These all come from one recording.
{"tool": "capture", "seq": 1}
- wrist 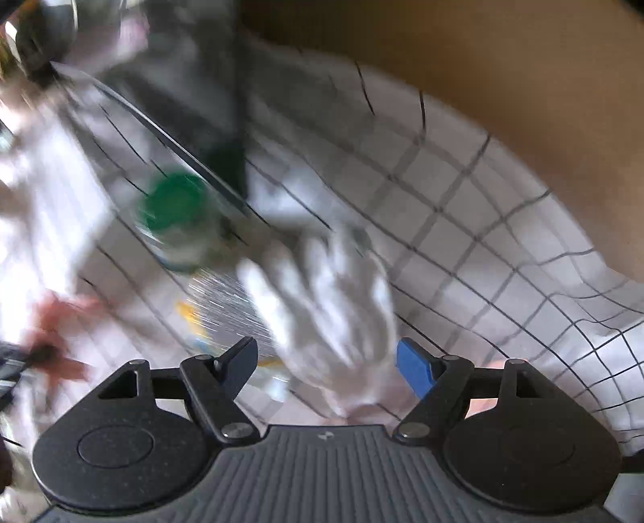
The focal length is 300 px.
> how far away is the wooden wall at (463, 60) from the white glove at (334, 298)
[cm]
Approx. 20.2 cm
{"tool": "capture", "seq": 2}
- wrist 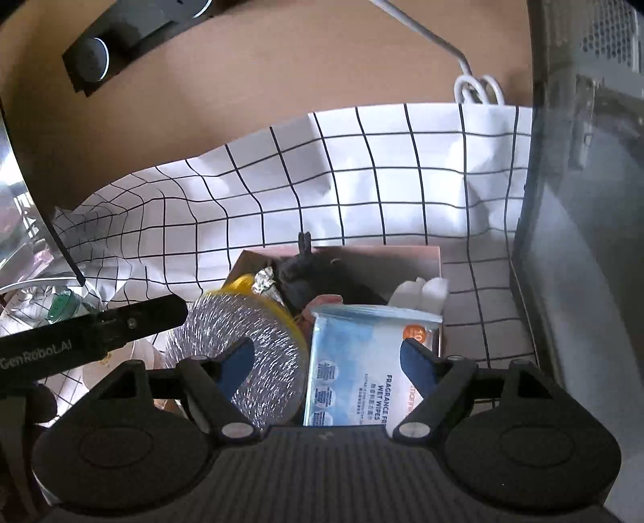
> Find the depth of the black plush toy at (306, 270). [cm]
Approx. 25.1 cm
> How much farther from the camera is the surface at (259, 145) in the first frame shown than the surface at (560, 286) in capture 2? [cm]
11.8 cm
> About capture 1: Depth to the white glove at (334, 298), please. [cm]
Approx. 23.2 cm
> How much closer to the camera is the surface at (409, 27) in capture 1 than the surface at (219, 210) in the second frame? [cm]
19.6 cm
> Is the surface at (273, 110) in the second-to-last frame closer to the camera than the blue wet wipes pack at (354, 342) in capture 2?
No
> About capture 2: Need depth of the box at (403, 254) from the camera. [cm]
Approx. 25.3 cm
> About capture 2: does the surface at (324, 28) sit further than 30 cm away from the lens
No
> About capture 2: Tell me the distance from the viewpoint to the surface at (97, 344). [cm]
Approx. 10.2 cm
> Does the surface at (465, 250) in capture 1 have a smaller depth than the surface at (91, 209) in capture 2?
Yes
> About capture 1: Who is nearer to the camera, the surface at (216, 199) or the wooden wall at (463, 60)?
The wooden wall at (463, 60)
